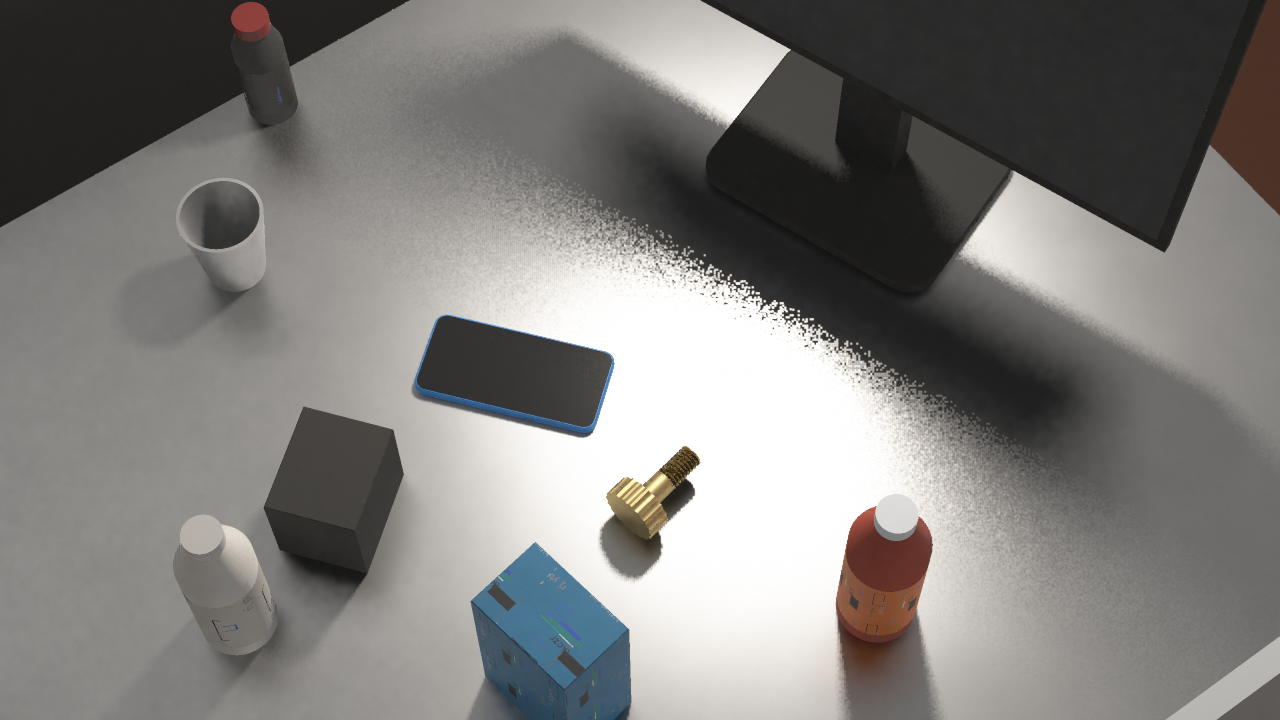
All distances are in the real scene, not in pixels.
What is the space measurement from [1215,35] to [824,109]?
0.475 meters

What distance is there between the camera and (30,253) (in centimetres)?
185.3

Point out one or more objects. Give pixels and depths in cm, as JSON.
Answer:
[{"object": "monitor", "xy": [991, 87], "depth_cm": 167.8}, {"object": "phone", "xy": [515, 373], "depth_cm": 178.9}]

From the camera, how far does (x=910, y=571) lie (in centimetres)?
158.2

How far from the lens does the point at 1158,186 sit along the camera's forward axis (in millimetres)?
1650

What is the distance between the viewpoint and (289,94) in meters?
1.891

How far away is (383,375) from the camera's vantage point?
1.798m

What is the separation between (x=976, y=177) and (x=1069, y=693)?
44.9 cm

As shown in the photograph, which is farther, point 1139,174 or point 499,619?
point 1139,174

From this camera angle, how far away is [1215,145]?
9.214 ft

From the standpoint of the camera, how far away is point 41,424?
1780mm

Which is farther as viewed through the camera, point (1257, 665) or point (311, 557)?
point (311, 557)

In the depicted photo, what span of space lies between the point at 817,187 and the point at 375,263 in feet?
1.220

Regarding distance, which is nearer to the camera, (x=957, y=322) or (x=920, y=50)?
(x=920, y=50)

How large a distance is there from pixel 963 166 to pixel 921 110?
0.435 ft

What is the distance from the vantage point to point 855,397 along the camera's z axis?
1787 mm

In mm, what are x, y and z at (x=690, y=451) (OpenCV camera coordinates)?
(39, 71, 1730)

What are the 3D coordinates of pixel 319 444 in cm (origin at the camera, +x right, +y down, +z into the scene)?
(-24.0, 6.3, 167.9)
